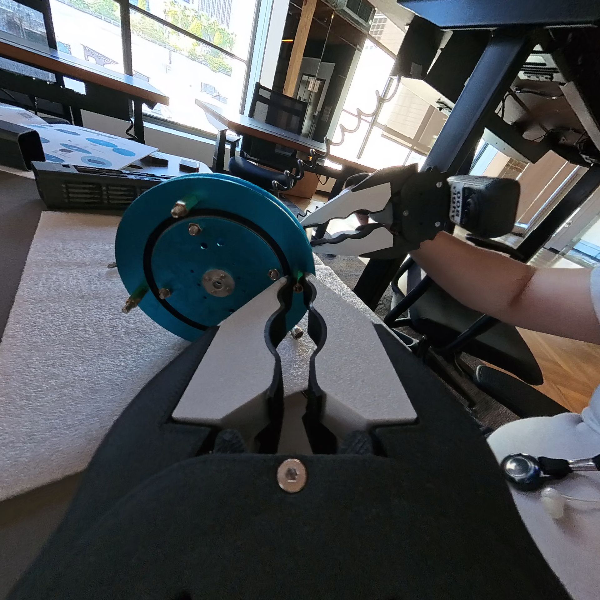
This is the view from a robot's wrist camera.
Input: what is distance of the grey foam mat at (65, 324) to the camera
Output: From the lens, the grey foam mat at (65, 324) is about 16.9 centimetres away.
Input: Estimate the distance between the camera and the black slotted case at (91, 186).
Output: Relative to the camera, the black slotted case at (91, 186) sits at a depth of 28.9 centimetres.
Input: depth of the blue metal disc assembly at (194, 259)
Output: Relative to the camera, the blue metal disc assembly at (194, 259) sits at a depth of 14.6 centimetres.
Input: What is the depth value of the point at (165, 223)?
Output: Relative to the camera, the point at (165, 223) sits at a depth of 13.4 centimetres.
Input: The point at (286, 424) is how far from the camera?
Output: The point at (286, 424) has a depth from the camera of 16.4 centimetres.
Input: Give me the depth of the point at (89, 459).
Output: The z-distance from the camera to the point at (89, 459) is 11.9 centimetres.
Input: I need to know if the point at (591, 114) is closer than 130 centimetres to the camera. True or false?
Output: true
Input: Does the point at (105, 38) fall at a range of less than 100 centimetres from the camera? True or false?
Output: false
